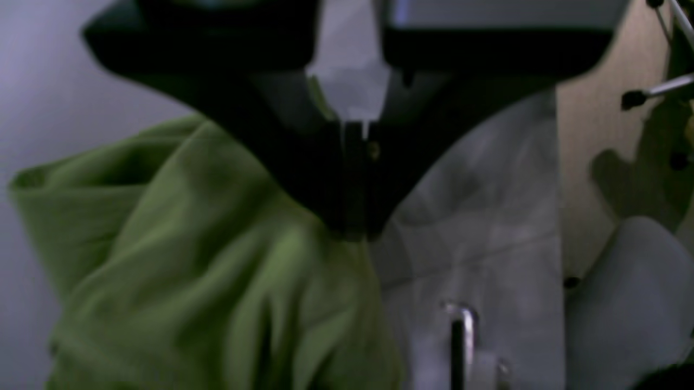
(1) Work out how far the surface at (605, 147) is from the surface at (569, 100). [centimetres]
Solution: I get 25.9 cm.
(2) Work out how far the surface at (609, 298) is from the surface at (653, 209). [centimetres]
Solution: I get 96.5 cm.
(3) Work out how far the surface at (78, 67) is from the surface at (628, 246). [centimetres]
Solution: I get 94.8 cm.
(4) Give me the range from the camera to the surface at (569, 100). [centimetres]
Solution: 101.9 cm.
(5) Find the depth of the surface at (653, 209). [centimetres]
Solution: 122.9 cm or so.
